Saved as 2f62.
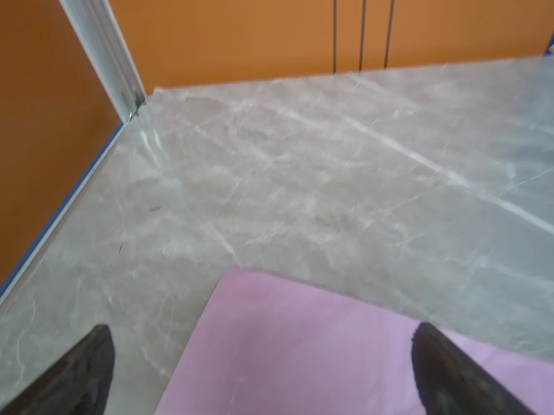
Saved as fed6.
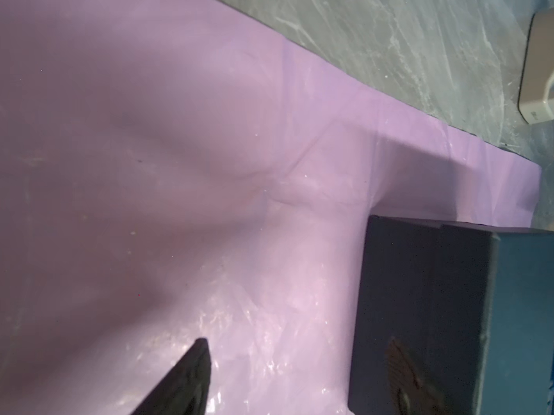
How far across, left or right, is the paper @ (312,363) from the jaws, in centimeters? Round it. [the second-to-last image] 3cm right
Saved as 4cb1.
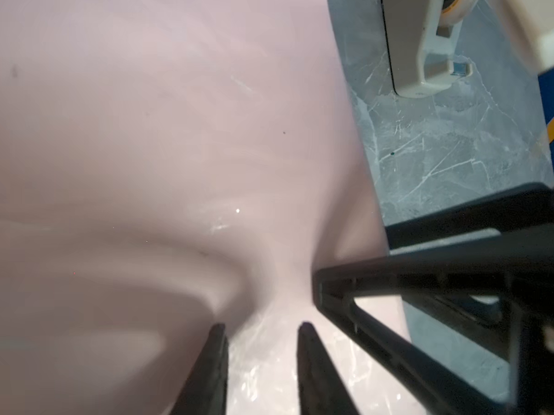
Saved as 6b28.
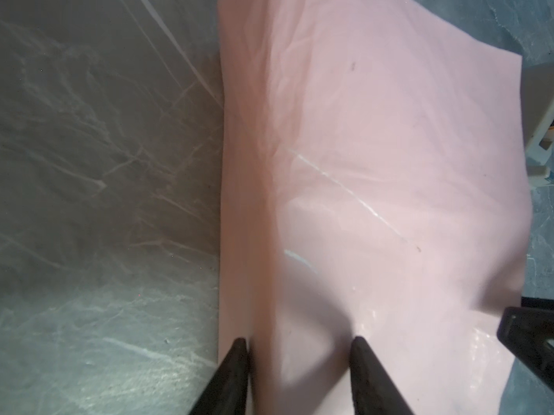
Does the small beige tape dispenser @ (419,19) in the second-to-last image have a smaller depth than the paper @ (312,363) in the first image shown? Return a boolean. false
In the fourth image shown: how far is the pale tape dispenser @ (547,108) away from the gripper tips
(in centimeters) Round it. roughly 32cm
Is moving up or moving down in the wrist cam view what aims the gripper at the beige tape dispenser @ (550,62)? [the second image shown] up
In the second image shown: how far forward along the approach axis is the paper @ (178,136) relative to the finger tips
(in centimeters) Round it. roughly 5cm
